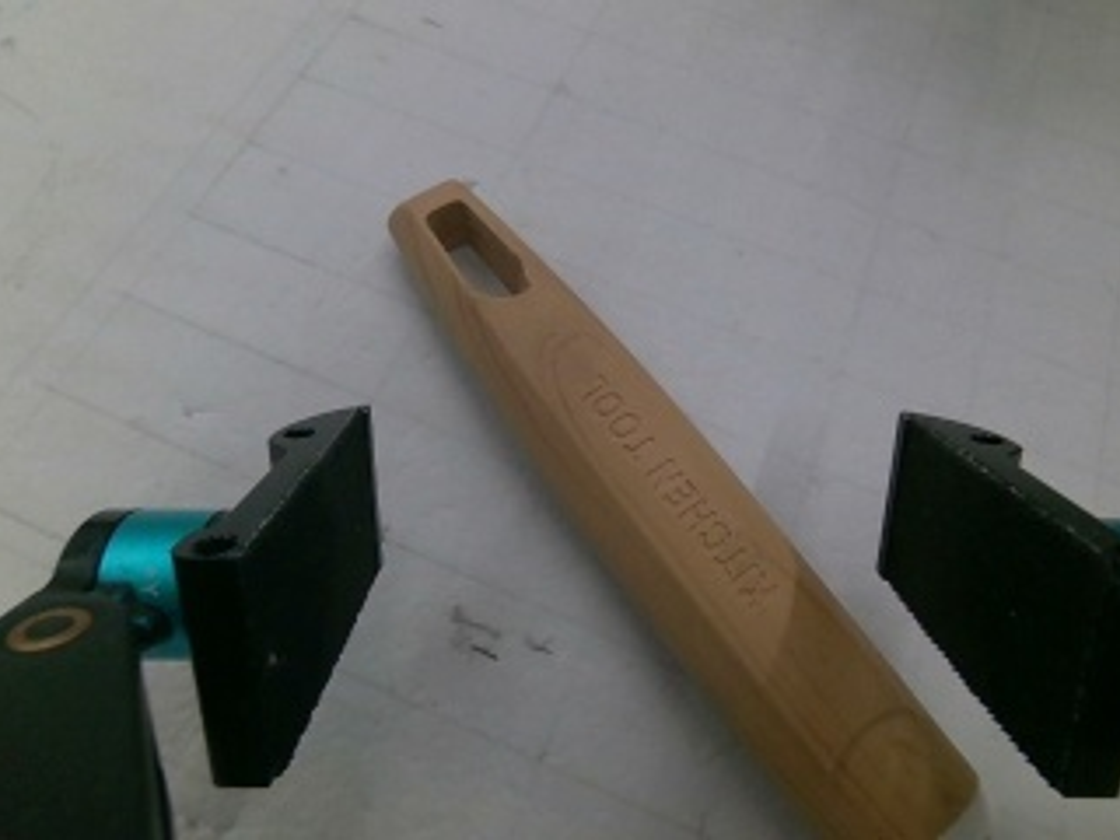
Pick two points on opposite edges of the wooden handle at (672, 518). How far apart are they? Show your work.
Real size ≈ 2.1 cm
Opposite edges: (611, 567), (729, 473)
Apparent size = √((729 − 611)² + (567 − 473)²) = 151 px
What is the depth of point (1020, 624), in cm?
7.1
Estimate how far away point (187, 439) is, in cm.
11.9
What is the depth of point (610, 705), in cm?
10.7
